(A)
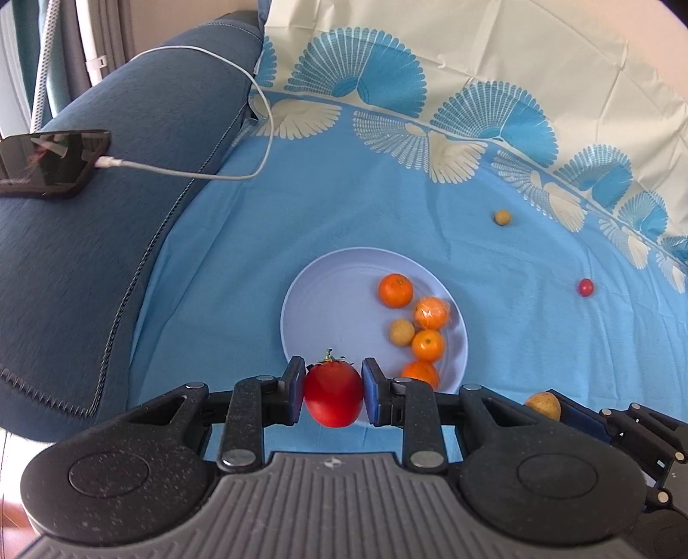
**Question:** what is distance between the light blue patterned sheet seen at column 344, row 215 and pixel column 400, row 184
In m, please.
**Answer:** about 0.119 meters

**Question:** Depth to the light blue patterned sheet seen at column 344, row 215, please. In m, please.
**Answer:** about 0.411 meters

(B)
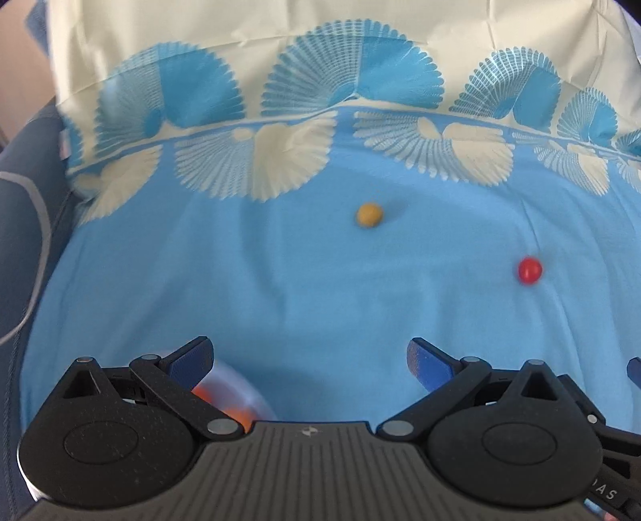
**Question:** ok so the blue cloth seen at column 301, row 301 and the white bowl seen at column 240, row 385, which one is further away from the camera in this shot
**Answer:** the blue cloth

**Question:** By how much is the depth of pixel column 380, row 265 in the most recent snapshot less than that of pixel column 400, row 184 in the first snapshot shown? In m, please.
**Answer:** 0.165 meters

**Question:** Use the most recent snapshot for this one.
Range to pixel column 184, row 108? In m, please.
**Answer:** about 0.384 meters

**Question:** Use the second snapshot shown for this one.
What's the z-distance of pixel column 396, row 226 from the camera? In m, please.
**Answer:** about 0.321 meters

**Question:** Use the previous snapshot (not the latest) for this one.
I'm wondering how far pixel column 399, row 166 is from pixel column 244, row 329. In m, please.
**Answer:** about 0.351 meters

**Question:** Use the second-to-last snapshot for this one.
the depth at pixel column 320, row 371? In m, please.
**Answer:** about 0.136 meters

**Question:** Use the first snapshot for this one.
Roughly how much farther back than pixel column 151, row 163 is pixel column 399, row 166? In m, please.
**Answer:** about 0.217 meters

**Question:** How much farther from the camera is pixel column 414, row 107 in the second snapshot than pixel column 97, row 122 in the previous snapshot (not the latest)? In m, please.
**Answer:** 0.152 meters

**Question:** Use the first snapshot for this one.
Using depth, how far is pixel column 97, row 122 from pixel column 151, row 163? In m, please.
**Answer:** about 0.079 meters

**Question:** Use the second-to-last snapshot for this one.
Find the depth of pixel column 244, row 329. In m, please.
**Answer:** about 0.311 meters

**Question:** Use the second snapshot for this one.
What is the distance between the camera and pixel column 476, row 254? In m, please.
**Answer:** about 0.297 meters

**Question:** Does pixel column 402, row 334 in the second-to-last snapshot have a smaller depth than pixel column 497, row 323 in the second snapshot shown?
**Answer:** no

